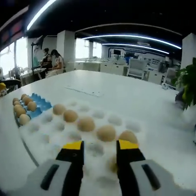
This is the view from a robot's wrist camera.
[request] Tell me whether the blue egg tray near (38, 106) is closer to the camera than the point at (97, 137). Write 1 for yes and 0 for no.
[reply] 0
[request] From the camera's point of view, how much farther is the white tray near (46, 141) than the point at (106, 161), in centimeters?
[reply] 2.8 centimeters farther.
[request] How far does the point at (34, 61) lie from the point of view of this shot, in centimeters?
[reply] Its depth is about 137.2 centimeters.
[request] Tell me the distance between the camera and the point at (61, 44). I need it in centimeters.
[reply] Roughly 336.9 centimeters from the viewpoint.
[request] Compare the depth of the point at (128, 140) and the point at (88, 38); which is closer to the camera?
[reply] The point at (128, 140) sits closer.
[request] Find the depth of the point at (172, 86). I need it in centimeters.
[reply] I'd say 167.4 centimeters.
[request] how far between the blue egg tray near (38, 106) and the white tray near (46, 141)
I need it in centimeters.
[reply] About 15.2 centimeters, straight-line.
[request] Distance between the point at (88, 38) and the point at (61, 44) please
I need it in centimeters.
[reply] roughly 279.4 centimeters
